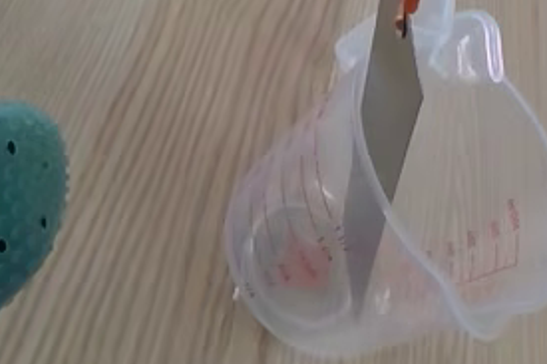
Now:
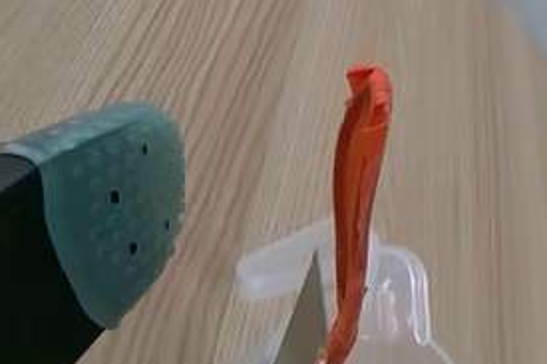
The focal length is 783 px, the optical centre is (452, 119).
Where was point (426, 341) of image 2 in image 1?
[500, 78]
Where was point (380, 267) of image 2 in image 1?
[458, 26]
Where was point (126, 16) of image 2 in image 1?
out of view
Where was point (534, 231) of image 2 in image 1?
out of view
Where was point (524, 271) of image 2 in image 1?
out of view
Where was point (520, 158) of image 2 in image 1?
out of view
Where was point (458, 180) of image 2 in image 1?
out of view
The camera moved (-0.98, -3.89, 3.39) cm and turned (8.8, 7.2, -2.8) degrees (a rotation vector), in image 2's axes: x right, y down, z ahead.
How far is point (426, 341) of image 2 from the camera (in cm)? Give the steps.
In image 1: (500, 78)
Lens distortion: small
With the camera's turn undone = (500, 78) rotated by (-8.8, -7.2, 2.8) degrees = (400, 199)
Parallax in y = 199 - 341 = -142 px
Pixels from centre = 199 - 119 = 80 px
Depth = (focal length × move down - pixels from centre × move ahead) / parallax = (783 × (-3.89) - 80 × 3.39) / (-142) = (-3045.87 - 271.2) / (-142) = -3317.07 / (-142) = 23.4 cm
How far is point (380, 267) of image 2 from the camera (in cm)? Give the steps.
In image 1: (458, 26)
Lens distortion: small
With the camera's turn undone = (458, 26) rotated by (-8.8, -7.2, 2.8) degrees = (361, 145)
Parallax in y = 145 - 267 = -122 px
Pixels from centre = 145 - 119 = 26 px
Depth = (focal length × move down - pixels from centre × move ahead) / parallax = (783 × (-3.89) - 26 × 3.39) / (-122) = (-3045.87 - 88.14) / (-122) = -3134.01 / (-122) = 25.7 cm
